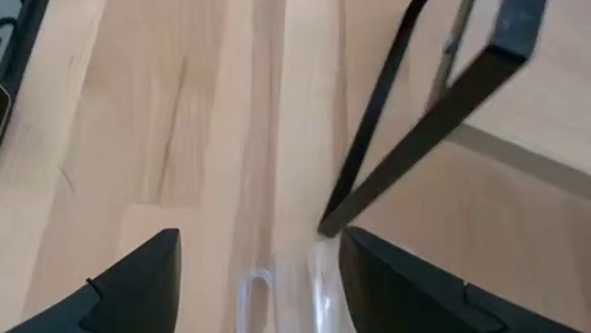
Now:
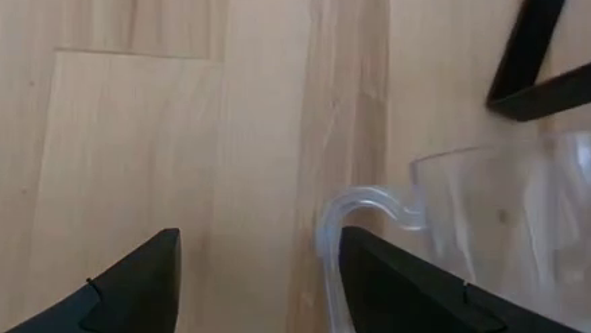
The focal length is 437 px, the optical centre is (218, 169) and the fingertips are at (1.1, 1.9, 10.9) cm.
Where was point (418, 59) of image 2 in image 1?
[287, 207]
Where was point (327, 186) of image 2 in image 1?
[243, 268]
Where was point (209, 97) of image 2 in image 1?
[192, 225]
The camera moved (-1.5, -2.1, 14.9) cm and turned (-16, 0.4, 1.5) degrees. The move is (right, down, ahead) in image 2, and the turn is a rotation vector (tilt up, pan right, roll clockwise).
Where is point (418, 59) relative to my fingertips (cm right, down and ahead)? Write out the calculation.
Match in image 1: (287, 207)
Lens distortion: small
With the camera's turn undone = (287, 207) rotated by (16, -0.4, -1.5) degrees = (284, 82)
Shift in x = 284 - 418 = -134 px
Pixels from centre = 284 - 218 = 66 px
Depth = (focal length * move right - pixels from centre * move ahead) / shift = (437 * (-1.5) - 66 * 14.9) / (-134) = (-655.5 - 983.4) / (-134) = -1638.9 / (-134) = 12.2 cm
Right of the camera = (x - centre x) * depth / focal length = (418 - 218) * 12.2 / 437 = 5.6 cm
Down from the camera = (y - centre y) * depth / focal length = (59 - 169) * 12.2 / 437 = -3.1 cm
From the fingertips = (right, down, depth) - fingertips = (5.6, -3.1, 12.2) - (1.1, 1.9, 10.9) = (4.5, -5.0, 1.3) cm
If I closed now, would that point be between the fingertips? no
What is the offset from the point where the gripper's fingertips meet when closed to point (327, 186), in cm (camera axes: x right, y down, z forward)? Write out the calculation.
Match in image 1: (243, 268)
Lens distortion: small
With the camera's turn undone = (243, 268) rotated by (16, -0.4, -1.5) degrees = (240, 144)
Shift in x = 240 - 327 = -87 px
Pixels from centre = 240 - 218 = 22 px
Depth = (focal length * move right - pixels from centre * move ahead) / shift = (437 * (-1.5) - 22 * 14.9) / (-87) = (-655.5 - 327.8) / (-87) = -983.3 / (-87) = 11.3 cm
Right of the camera = (x - centre x) * depth / focal length = (327 - 218) * 11.3 / 437 = 2.8 cm
Down from the camera = (y - centre y) * depth / focal length = (186 - 169) * 11.3 / 437 = 0.4 cm
From the fingertips = (right, down, depth) - fingertips = (2.8, 0.4, 11.3) - (1.1, 1.9, 10.9) = (1.7, -1.5, 0.4) cm
If I closed now, would that point be between the fingertips? maybe
